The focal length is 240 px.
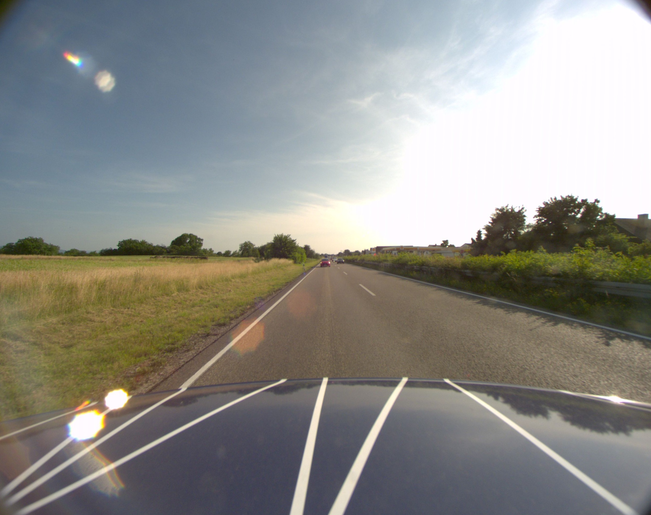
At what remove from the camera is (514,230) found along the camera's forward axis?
3281 centimetres

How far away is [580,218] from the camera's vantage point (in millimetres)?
24328

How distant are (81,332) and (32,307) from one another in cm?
294

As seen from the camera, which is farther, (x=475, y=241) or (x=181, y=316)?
(x=475, y=241)

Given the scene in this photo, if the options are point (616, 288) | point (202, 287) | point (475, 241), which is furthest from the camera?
point (475, 241)

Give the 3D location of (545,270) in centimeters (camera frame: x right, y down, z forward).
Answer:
(677, 39, 725)

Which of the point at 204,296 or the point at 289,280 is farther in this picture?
the point at 289,280

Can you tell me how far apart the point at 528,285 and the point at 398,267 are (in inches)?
555

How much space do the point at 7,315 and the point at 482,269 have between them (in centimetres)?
1540

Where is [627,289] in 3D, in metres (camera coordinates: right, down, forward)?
(6.71, 0.72, 5.23)

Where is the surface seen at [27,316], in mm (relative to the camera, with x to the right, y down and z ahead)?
(-8401, 1668, 6597)

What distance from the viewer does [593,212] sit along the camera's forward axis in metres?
23.7

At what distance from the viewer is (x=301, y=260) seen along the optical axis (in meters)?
61.4

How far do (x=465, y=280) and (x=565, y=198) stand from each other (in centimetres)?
2731

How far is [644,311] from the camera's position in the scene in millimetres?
4872

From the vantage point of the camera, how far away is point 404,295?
9.86 metres

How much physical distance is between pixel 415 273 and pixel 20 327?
18523 mm

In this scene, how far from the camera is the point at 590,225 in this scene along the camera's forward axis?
78.5ft

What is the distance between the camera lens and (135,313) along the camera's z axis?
25.1 ft

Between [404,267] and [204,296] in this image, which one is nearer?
[204,296]

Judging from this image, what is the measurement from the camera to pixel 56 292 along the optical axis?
8.91m

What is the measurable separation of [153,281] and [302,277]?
33.2 feet

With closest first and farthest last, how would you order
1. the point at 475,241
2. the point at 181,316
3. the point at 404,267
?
the point at 181,316, the point at 404,267, the point at 475,241
